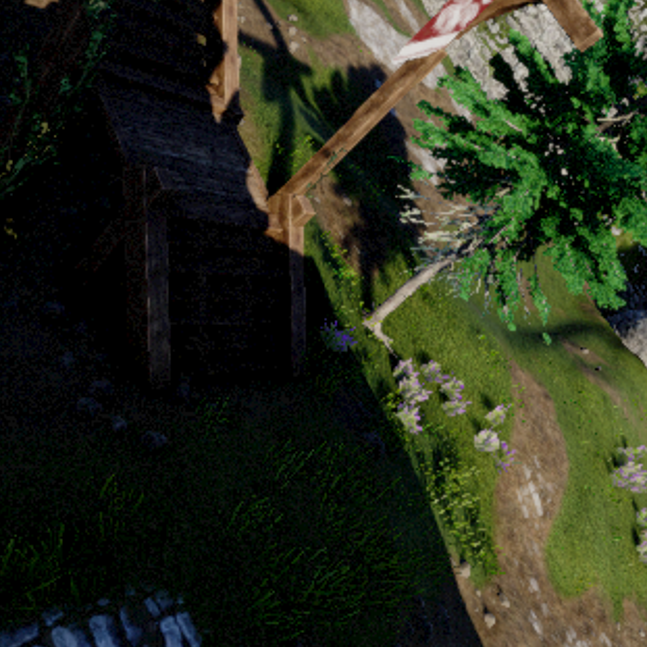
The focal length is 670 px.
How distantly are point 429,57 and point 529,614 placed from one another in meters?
11.5

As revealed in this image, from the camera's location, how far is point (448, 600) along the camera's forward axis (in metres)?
11.9

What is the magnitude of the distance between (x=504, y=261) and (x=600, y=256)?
1.64 meters

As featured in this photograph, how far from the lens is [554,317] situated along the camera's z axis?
26143 millimetres

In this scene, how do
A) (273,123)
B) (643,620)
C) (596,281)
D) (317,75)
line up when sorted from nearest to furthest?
(596,281)
(273,123)
(643,620)
(317,75)

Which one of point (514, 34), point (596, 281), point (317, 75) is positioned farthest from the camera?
point (317, 75)

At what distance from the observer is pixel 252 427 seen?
31.6 feet

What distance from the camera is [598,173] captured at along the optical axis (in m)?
12.1

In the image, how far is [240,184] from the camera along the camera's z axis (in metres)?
11.7

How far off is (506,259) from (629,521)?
1159 centimetres

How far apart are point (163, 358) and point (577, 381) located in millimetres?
16156

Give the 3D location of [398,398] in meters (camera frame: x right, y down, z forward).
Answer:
(1.46, 1.51, 13.31)

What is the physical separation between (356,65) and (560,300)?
488 inches

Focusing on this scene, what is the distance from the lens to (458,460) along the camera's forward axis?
1529 cm

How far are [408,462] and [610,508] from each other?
979 centimetres

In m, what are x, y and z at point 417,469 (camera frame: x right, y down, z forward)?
(1.72, 2.74, 12.48)

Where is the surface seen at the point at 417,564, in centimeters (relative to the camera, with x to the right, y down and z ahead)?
(149, 392, 1075)

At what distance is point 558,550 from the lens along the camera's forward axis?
655 inches

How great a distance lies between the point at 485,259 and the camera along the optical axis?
12468 millimetres

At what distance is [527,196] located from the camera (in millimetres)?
11575

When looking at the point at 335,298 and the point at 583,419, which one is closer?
the point at 335,298

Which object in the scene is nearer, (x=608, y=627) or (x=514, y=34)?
(x=514, y=34)
